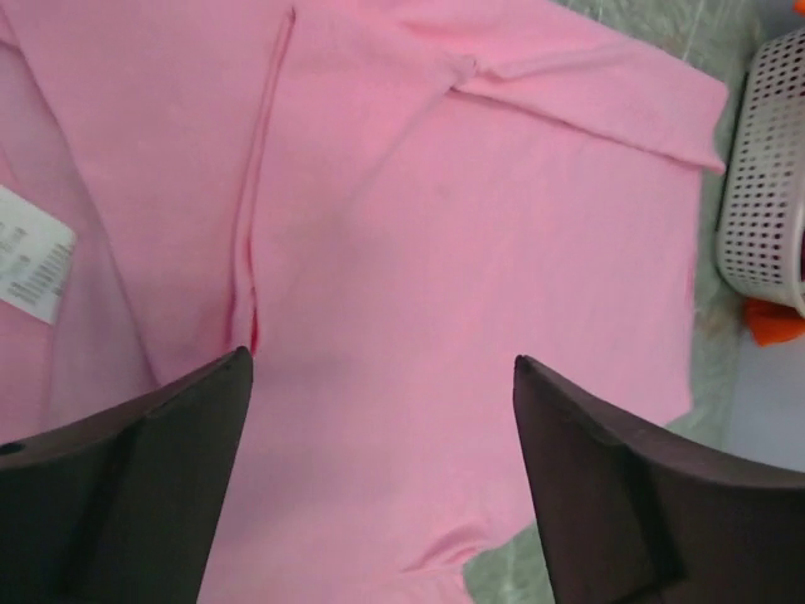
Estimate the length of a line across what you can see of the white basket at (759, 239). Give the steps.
Real size ≈ 30.1 cm
Edge pixels: (760, 49), (760, 297)
Size in pixels = 297 - 49 = 248 px
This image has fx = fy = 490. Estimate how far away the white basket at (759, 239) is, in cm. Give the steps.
Depth = focal length × real size / size in pixels = 490 × 30.1 / 248 = 59.5 cm
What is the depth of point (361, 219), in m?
0.250
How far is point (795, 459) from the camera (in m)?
0.681
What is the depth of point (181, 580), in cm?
10.4
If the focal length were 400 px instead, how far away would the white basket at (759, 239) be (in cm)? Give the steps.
Depth = focal length × real size / size in pixels = 400 × 30.1 / 248 = 48.5 cm
